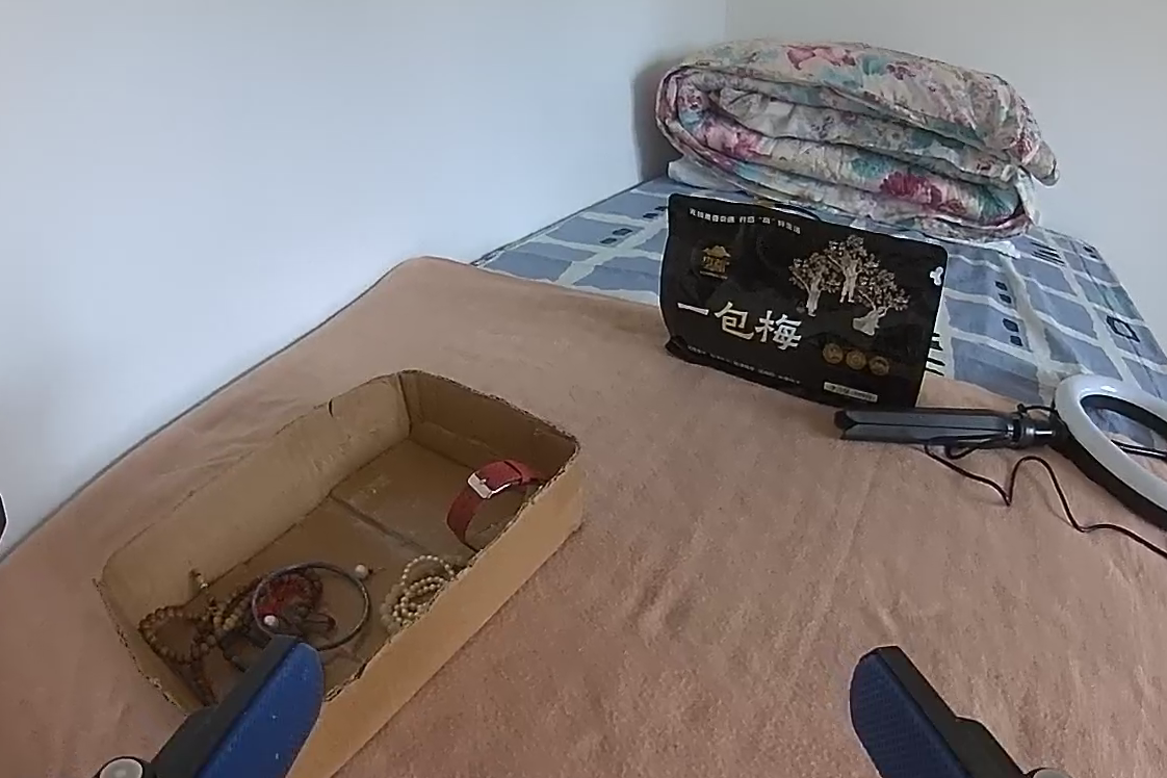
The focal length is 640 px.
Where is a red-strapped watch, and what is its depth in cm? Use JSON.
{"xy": [497, 476], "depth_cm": 34.7}
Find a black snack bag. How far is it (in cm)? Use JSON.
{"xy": [797, 303], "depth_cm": 49.1}
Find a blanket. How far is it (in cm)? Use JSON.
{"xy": [873, 133], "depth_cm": 94.3}
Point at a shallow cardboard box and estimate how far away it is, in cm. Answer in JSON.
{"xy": [358, 481], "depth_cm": 43.2}
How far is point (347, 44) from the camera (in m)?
0.547
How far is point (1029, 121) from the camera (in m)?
0.778
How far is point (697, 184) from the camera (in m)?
1.142
